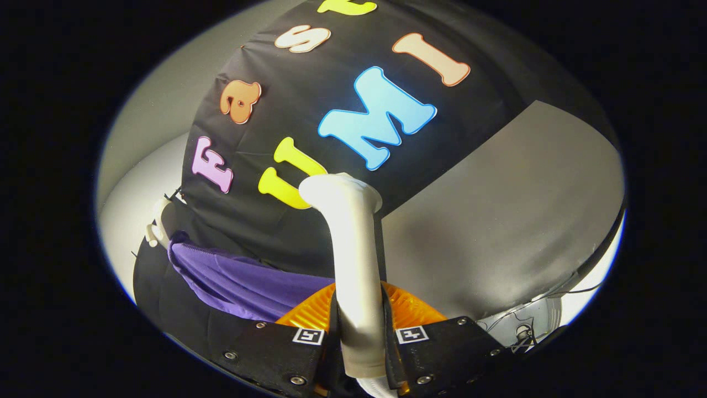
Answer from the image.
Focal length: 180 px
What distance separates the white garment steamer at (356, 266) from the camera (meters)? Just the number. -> 0.11
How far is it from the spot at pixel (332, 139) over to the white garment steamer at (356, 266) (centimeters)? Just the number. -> 62
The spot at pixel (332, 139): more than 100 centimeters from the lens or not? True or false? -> false
